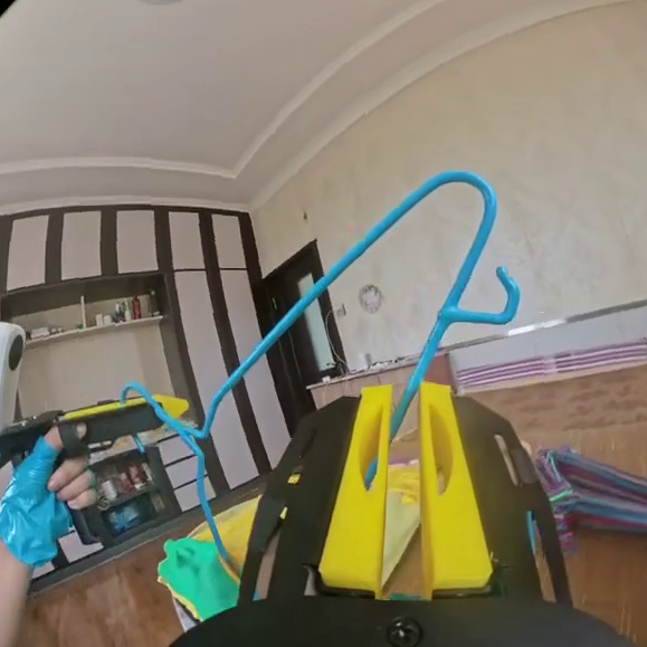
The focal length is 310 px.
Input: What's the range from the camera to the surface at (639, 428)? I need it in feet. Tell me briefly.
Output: The depth is 1.9 feet.
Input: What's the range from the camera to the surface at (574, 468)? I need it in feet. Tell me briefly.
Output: The depth is 1.5 feet.
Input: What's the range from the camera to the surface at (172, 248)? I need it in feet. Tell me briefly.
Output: The depth is 10.8 feet.
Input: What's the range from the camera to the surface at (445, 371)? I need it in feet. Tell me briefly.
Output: The depth is 6.8 feet.
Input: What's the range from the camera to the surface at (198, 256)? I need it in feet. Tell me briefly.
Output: The depth is 11.4 feet.
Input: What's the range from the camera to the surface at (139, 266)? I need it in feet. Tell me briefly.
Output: The depth is 9.9 feet.
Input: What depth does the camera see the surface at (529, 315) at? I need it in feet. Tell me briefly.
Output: Approximately 5.6 feet.
